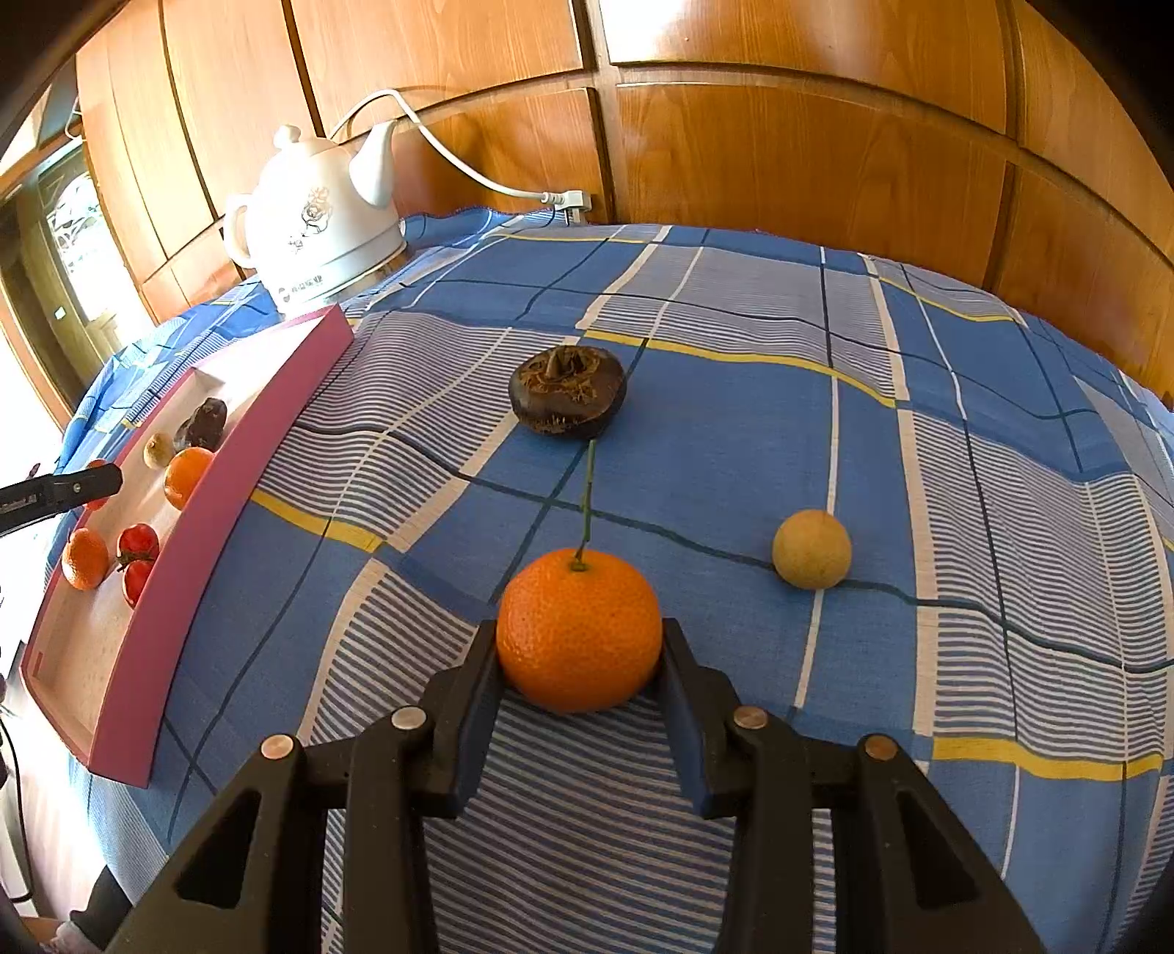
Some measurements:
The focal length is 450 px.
If the camera fired its flash, would the dark fruit near <569, 392> catch less of that light than the orange near <577, 634>?
[a] yes
[b] no
a
Suppose someone insists the orange near <577, 634> is not closer to the camera than the dark fruit near <569, 392>. Are they right or wrong?
[a] wrong
[b] right
a
